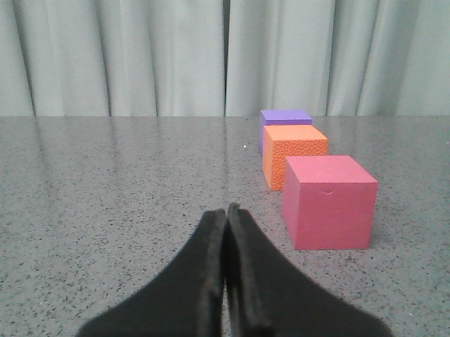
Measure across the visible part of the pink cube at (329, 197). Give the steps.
True size ≈ 8.2 cm
Endpoints: (329, 156), (329, 248)
Size in the image = 248 - 156 = 92 px
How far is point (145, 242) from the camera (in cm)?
29.6
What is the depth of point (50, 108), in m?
0.695
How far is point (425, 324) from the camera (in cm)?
21.7
